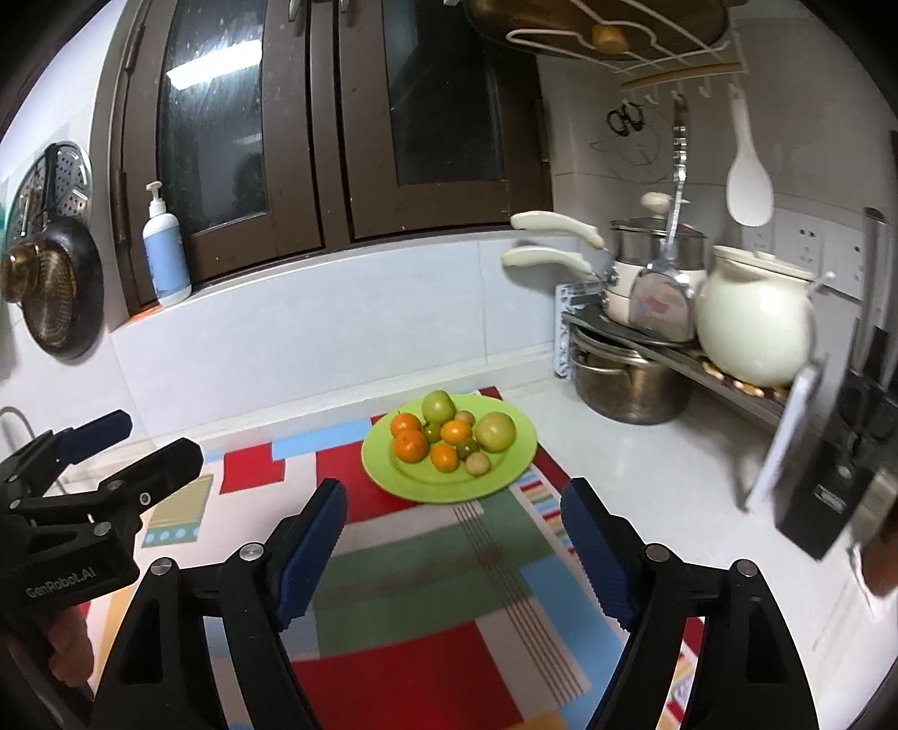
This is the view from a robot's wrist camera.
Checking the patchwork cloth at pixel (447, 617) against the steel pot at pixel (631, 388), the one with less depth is the patchwork cloth.
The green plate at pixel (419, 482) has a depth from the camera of 38 cm.
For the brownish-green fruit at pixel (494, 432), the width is 5 cm.
